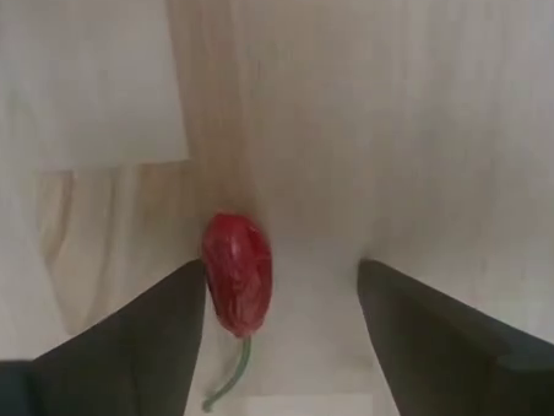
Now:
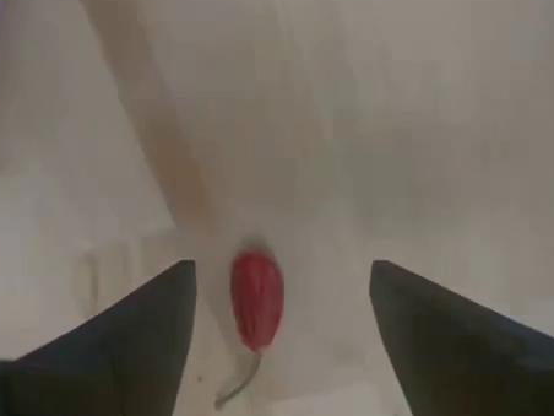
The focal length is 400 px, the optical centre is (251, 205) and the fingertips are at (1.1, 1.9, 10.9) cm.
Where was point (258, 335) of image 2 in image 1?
[241, 318]
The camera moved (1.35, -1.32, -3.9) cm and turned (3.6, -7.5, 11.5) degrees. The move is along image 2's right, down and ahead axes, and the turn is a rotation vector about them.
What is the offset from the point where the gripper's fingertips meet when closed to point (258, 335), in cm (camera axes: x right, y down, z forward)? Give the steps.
Same point in image 1: (241, 318)
Lens distortion: small
Corrected for the turn = (241, 318) rotated by (-3.6, 7.5, -11.5) degrees = (320, 341)
Disparity in x = 320 − 258 = 62 px
Pixels from centre = 320 − 251 = 69 px
Depth = (focal length × move right − pixels from centre × move ahead) ÷ disparity = (400 × 1.35 − 69 × (-3.9)) ÷ 62 = (540 − (-269.1)) ÷ 62 = 809.1 ÷ 62 = 13.1 cm
Right of the camera = (x − centre x) × depth ÷ focal length = (258 − 251) × 13.1 ÷ 400 = 0.2 cm
Down from the camera = (y − centre y) × depth ÷ focal length = (335 − 205) × 13.1 ÷ 400 = 4.3 cm
From the fingertips = (right, down, depth) − fingertips = (0.2, 4.3, 13.1) − (1.1, 1.9, 10.9) = (-0.9, 2.4, 2.2) cm
If I closed now, would that point be between the fingertips? no
